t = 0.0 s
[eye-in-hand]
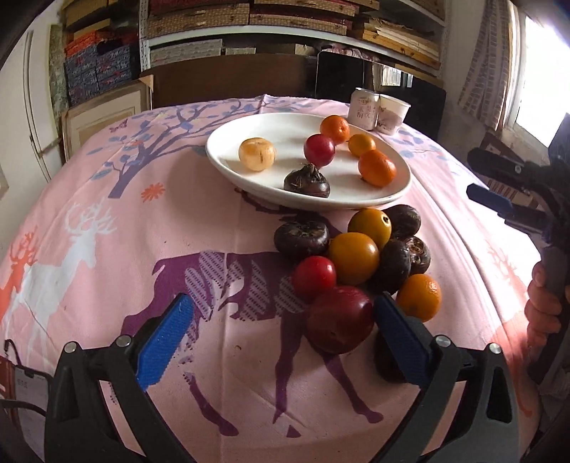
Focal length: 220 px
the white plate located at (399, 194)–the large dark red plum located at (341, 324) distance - 6 inches
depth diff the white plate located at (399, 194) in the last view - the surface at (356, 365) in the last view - 3 inches
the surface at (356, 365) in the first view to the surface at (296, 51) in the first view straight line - 52 inches
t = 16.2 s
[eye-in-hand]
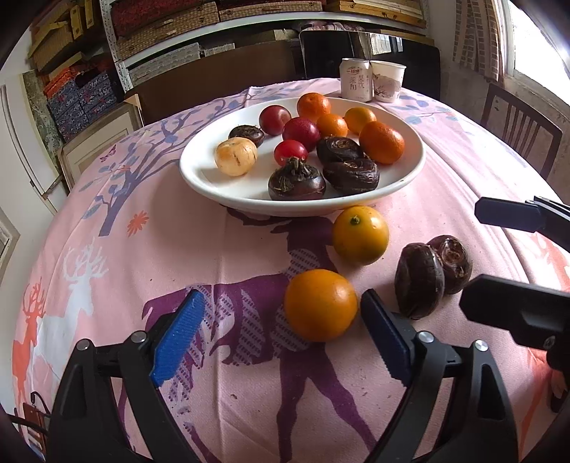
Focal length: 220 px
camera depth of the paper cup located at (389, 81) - 12 inches
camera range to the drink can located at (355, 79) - 12 inches
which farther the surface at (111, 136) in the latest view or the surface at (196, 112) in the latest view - the surface at (111, 136) in the latest view
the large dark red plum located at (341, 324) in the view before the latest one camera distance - 4 inches
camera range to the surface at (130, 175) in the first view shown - 9 inches
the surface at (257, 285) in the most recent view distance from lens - 5 inches
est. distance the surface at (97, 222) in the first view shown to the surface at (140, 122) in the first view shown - 14 inches
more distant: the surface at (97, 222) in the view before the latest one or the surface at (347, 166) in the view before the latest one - the surface at (347, 166) in the view before the latest one
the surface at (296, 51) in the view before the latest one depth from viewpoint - 35 inches
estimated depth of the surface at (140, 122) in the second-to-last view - 16 inches
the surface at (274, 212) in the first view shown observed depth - 8 inches
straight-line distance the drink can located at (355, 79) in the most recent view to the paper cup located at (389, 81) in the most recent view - 3 inches
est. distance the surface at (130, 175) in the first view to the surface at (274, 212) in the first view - 8 inches
